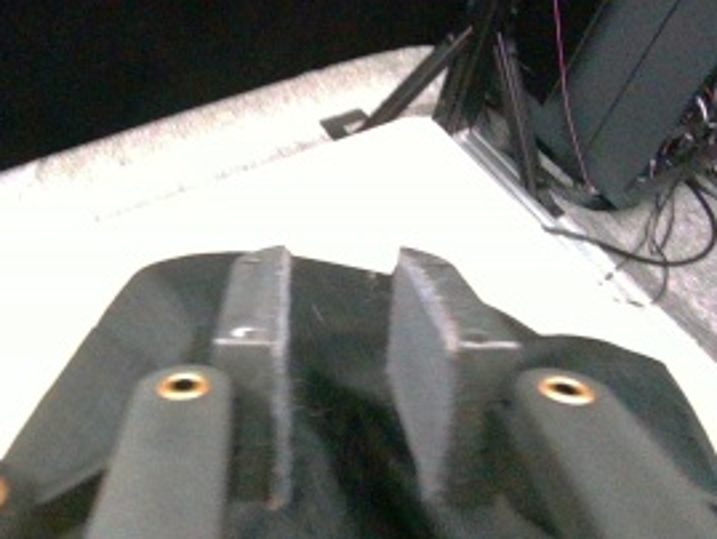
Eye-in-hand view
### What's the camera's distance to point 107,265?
Looks like 43.1cm.

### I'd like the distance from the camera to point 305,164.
About 52.1cm from the camera.

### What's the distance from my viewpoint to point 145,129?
125.4cm.

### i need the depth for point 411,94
Depth: 136.5cm.

